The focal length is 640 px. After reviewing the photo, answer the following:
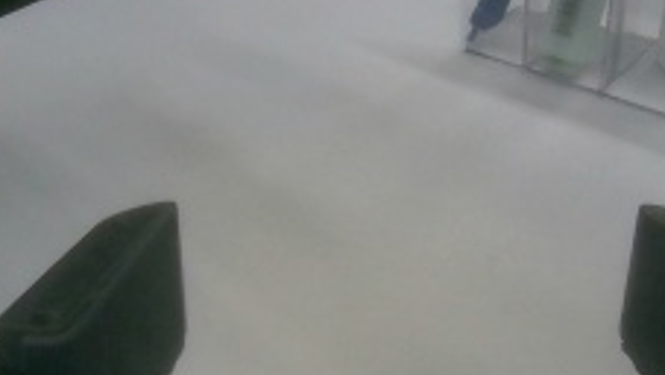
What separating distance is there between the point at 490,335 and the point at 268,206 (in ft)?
0.369

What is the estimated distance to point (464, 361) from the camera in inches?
8.07

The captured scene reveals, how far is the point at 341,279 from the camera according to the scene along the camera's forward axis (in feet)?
0.786

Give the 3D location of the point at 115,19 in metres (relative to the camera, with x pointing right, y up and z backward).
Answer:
(-0.151, 0.117, -0.447)

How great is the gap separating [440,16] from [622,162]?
0.522 feet

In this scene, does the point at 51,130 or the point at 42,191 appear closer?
the point at 42,191

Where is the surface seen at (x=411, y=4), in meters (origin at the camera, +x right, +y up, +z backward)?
(0.050, 0.114, -0.398)

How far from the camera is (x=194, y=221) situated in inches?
10.94

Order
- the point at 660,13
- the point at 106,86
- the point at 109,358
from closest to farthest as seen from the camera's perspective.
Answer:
the point at 109,358, the point at 660,13, the point at 106,86

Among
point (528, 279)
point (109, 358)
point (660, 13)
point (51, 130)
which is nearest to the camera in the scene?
point (109, 358)

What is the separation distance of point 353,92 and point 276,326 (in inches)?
5.85

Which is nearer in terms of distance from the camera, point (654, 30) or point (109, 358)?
point (109, 358)

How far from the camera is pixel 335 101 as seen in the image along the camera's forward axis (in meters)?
0.330

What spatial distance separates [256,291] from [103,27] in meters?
0.278

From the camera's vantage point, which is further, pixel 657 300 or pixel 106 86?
pixel 106 86

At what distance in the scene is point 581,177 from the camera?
260mm

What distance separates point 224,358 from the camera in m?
0.222

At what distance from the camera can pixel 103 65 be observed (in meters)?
0.399

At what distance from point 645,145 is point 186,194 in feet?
0.666

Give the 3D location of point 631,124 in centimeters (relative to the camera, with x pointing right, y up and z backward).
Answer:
(13.3, 2.8, -28.0)

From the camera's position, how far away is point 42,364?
0.066 metres

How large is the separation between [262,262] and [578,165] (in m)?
0.137

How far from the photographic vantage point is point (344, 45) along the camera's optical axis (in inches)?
14.65
